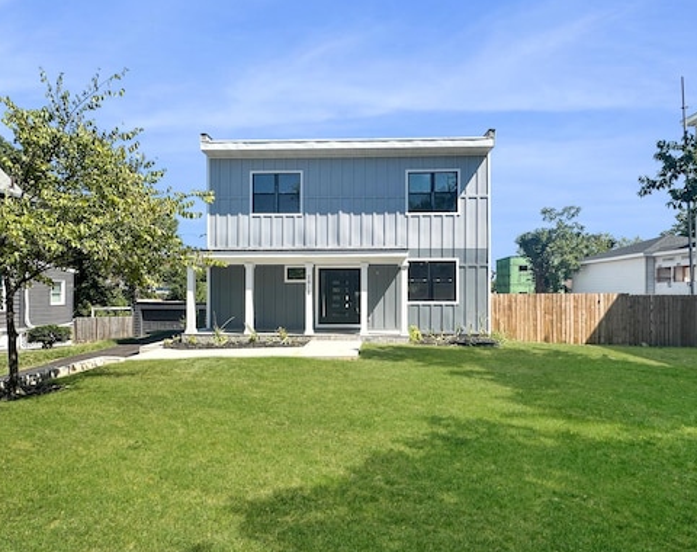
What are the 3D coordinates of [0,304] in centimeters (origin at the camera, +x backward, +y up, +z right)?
(-2071, -124, -1529)

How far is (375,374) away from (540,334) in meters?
11.0

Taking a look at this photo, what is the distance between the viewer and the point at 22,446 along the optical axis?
561 cm

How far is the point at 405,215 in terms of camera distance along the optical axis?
18.4 metres

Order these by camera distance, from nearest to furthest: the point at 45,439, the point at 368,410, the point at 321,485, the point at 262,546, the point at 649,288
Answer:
1. the point at 262,546
2. the point at 321,485
3. the point at 45,439
4. the point at 368,410
5. the point at 649,288

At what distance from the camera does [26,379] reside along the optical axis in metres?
9.58

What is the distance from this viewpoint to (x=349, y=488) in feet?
15.3

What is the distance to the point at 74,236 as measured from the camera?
26.1 feet

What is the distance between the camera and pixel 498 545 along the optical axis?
373 centimetres

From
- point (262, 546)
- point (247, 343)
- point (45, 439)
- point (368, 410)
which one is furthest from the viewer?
point (247, 343)

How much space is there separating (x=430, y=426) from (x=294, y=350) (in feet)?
25.2

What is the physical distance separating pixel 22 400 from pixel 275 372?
15.4 feet

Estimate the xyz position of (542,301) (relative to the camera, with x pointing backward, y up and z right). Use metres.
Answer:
(-19.50, -0.97, 7.33)

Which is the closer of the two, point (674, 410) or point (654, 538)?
point (654, 538)

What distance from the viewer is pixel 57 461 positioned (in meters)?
5.18

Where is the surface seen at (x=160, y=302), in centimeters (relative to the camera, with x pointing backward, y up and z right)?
(-2242, -124, -875)

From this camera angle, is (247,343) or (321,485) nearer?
(321,485)

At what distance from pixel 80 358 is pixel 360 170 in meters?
11.4

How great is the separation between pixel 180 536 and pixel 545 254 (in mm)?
53838

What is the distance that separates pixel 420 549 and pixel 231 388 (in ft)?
19.6

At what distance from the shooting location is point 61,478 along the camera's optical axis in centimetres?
470

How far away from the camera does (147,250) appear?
9.43 metres

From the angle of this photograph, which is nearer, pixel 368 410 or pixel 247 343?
pixel 368 410
